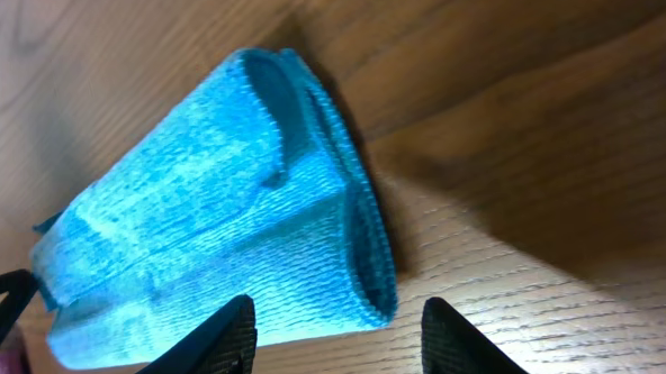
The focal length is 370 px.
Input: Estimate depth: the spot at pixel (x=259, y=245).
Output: About 14.5 centimeters.
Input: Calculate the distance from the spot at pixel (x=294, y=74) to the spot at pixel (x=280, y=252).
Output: That's roughly 6.6 centimeters.
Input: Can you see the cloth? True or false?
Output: True
